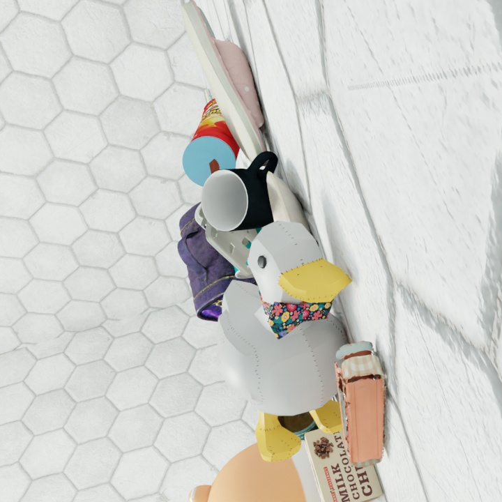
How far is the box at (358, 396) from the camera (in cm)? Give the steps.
Opposite edges: (355, 342), (370, 465)
Physical span across the line of sight ≈ 11.6 cm
Span in pixels = √((370 - 355)² + (465 - 342)²) = 124 px
Focal length ≈ 640 px
Distance from the camera = focal length × physical span / span in pixels = 640 × 11.6 / 124 = 59.9 cm
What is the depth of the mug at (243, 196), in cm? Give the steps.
Opposite edges: (261, 153), (261, 227)
Physical span across the line of sight ≈ 10.5 cm
Span in pixels = 227 - 153 = 74 px
Distance from the camera = focal length × physical span / span in pixels = 640 × 10.5 / 74 = 90.8 cm
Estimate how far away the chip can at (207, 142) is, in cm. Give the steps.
Opposite edges: (204, 107), (234, 168)
Physical span across the line of sight ≈ 11.1 cm
Span in pixels = √((234 - 204)² + (168 - 107)²) = 68 px
Distance from the camera = focal length × physical span / span in pixels = 640 × 11.1 / 68 = 104.5 cm
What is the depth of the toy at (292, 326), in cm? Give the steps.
Opposite edges: (288, 221), (273, 462)
Physical span across the line of sight ≈ 26.1 cm
Span in pixels = √((288 - 273)² + (462 - 221)²) = 241 px
Distance from the camera = focal length × physical span / span in pixels = 640 × 26.1 / 241 = 69.3 cm
